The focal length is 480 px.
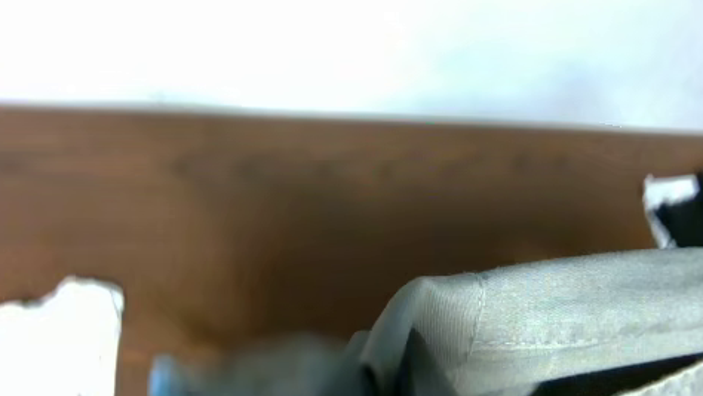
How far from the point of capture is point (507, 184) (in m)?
0.778

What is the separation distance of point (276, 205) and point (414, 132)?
271mm

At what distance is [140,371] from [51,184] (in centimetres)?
26.9

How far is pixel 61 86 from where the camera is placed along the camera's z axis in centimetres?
64.9

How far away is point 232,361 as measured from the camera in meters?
0.556

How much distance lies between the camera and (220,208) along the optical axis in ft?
2.156

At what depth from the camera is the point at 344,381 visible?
7.1 centimetres

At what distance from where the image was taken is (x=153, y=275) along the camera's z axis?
593 millimetres

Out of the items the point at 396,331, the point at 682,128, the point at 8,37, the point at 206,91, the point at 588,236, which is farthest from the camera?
the point at 682,128

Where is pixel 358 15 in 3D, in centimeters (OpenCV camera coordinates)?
(0.9, -23.2, 60.8)

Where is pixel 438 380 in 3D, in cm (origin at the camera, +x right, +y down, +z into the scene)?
(1.3, 2.7, 7.0)

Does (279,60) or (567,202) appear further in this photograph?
(567,202)

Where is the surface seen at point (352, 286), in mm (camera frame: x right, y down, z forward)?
(2, 115, 632)

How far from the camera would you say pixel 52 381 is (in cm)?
48.4

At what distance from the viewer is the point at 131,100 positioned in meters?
0.684

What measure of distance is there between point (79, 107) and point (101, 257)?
0.228 metres

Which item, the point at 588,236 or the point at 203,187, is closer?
the point at 203,187

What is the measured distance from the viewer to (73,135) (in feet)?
2.206

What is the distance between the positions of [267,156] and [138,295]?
25.5 cm

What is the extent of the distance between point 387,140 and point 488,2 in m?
0.262

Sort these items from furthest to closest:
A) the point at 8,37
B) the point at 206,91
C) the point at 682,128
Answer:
1. the point at 682,128
2. the point at 206,91
3. the point at 8,37

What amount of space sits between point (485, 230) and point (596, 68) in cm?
32.4
